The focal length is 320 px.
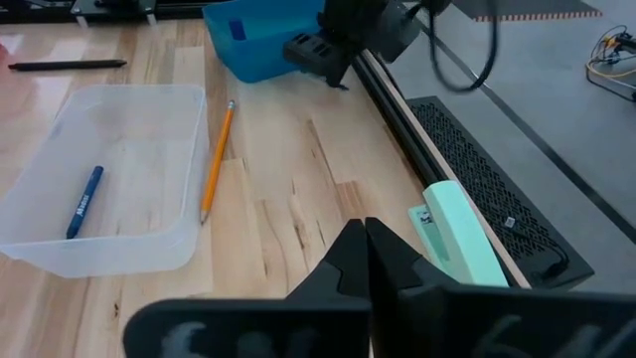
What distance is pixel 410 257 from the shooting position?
2.94 inches

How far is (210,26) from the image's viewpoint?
45.4cm

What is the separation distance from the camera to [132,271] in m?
0.269

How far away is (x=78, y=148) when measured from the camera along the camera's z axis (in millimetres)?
311

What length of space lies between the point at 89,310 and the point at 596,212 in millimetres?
1903

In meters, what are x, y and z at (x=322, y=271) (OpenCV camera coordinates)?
(0.000, 0.019, 0.068)

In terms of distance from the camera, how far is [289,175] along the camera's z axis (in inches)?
13.98

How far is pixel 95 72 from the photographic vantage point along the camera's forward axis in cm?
45.5

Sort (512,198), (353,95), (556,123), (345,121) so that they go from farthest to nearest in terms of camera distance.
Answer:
(556,123) > (512,198) > (353,95) > (345,121)

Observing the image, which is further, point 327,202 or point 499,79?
point 499,79

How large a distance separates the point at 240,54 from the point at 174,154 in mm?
159

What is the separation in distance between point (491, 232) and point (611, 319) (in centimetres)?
31.0

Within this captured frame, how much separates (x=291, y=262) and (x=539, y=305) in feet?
0.873

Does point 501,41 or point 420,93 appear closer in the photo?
point 420,93

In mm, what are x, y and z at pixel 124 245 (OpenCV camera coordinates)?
(-147, 48, 238)

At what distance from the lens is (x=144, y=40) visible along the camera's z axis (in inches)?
20.60

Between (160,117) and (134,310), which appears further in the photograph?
(160,117)

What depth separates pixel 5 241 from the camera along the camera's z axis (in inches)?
8.81

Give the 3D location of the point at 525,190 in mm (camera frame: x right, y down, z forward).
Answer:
(973, 47, 1532)

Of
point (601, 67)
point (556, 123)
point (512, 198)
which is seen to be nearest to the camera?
point (512, 198)

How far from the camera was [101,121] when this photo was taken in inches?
13.63

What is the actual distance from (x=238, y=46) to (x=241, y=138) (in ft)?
0.407

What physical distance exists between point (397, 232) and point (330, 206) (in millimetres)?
72
